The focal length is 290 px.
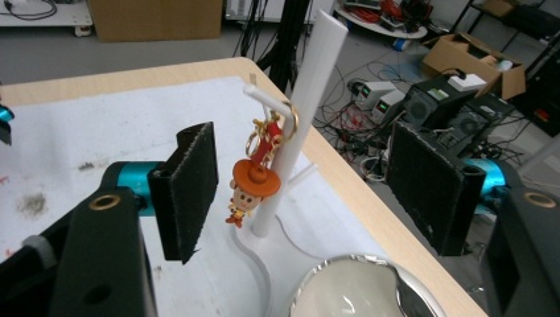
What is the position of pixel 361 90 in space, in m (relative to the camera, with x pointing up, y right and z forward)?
(0.414, 0.499, 1.754)

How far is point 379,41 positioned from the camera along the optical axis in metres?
2.680

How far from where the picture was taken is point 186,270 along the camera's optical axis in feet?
0.980

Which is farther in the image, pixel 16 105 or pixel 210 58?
pixel 210 58

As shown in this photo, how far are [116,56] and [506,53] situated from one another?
3.141 meters

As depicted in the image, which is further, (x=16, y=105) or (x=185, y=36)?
(x=185, y=36)

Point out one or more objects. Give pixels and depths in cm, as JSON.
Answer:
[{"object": "white stand", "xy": [311, 99], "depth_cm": 19.2}]

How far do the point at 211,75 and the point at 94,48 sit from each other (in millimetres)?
1483

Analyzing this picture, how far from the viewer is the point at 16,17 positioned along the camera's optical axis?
1.531m

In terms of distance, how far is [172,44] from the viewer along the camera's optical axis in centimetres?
183.6

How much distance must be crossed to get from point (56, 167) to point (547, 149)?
5.797 ft

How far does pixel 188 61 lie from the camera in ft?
5.726

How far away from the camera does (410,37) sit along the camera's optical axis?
2.536 meters

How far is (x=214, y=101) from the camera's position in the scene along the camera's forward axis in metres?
0.497

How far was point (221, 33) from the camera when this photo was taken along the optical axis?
6.805 feet

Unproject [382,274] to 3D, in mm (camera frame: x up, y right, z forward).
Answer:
(-95, 84, 235)

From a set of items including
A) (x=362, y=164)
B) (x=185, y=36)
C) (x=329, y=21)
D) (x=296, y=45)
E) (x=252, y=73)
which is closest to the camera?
(x=329, y=21)

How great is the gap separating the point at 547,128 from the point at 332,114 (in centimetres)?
176.0
